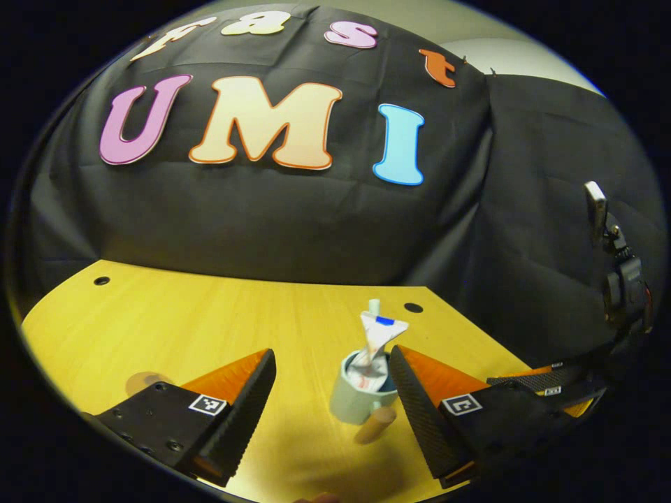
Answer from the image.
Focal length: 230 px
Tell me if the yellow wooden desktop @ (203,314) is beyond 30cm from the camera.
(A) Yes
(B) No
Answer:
(A) Yes
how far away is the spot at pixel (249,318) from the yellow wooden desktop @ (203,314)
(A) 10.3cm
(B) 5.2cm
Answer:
(A) 10.3cm
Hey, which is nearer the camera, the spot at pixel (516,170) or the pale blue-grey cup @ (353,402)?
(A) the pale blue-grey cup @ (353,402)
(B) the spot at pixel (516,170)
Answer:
(A) the pale blue-grey cup @ (353,402)
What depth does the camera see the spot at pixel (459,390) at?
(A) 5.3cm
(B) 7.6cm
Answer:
(B) 7.6cm
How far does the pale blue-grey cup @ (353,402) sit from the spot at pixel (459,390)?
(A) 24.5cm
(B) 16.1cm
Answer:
(B) 16.1cm
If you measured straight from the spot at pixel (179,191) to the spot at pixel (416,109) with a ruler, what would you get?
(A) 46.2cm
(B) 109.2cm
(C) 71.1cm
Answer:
(C) 71.1cm
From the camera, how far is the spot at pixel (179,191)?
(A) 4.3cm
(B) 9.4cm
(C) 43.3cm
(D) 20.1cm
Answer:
(C) 43.3cm
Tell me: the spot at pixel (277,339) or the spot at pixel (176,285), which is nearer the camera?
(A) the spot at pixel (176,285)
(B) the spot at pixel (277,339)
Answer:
(B) the spot at pixel (277,339)
